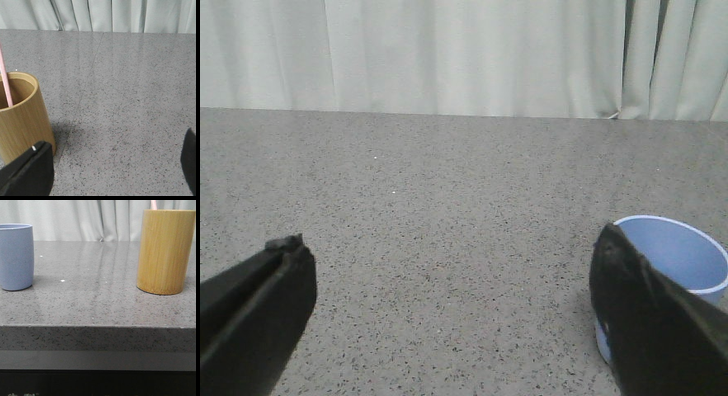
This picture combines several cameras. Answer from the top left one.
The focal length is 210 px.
[INFO] the pale pink chopstick at (0, 54) alignment move from the tool axis (inches; positive means right and down): (-6.0, -1.0)
[INFO] gripper approach offset of the pale pink chopstick at (0, 54) (inches): 7.2
[INFO] L/R of the yellow-brown bamboo cylinder at (12, 115) w.r.t. gripper: left
[INFO] TCP to the yellow-brown bamboo cylinder at (12, 115) along tool axis (inches): 4.8
